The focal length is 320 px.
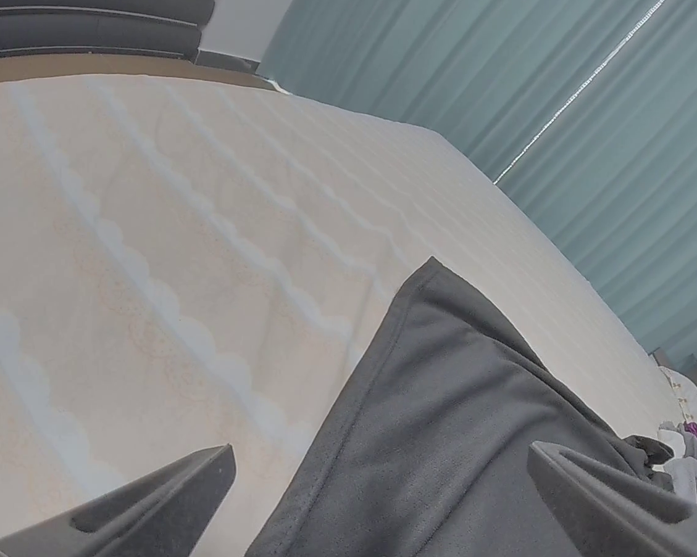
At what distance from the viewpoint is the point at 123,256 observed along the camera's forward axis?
16.7 centimetres

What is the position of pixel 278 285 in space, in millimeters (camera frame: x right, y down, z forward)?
(-48, 5, 217)

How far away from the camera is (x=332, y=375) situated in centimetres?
18.9

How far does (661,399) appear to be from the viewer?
0.679 metres

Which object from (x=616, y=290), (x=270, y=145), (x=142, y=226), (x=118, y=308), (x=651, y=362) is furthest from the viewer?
(x=616, y=290)

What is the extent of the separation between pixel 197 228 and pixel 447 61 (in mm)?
1689

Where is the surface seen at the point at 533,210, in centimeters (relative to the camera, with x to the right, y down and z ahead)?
(91.6, -35.5, 142.8)

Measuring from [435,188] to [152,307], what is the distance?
551 mm

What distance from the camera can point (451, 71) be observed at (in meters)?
1.398

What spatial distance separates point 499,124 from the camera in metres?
1.379

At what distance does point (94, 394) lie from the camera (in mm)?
116

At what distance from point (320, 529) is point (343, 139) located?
1.670ft

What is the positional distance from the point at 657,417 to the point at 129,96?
1175 mm

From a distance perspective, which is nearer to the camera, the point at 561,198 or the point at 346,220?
the point at 346,220

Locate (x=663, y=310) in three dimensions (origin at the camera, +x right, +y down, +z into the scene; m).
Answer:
(1.668, 0.149, 1.215)

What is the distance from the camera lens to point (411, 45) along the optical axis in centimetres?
144.4

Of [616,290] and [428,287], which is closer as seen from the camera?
[428,287]

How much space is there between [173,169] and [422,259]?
0.861 feet

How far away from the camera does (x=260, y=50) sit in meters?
1.797

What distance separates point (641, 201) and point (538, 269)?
112.3 cm

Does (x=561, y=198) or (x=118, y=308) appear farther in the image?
(x=561, y=198)

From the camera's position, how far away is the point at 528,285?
526mm

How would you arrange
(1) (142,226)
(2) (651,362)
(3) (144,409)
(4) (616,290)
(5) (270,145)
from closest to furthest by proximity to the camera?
(3) (144,409)
(1) (142,226)
(5) (270,145)
(2) (651,362)
(4) (616,290)
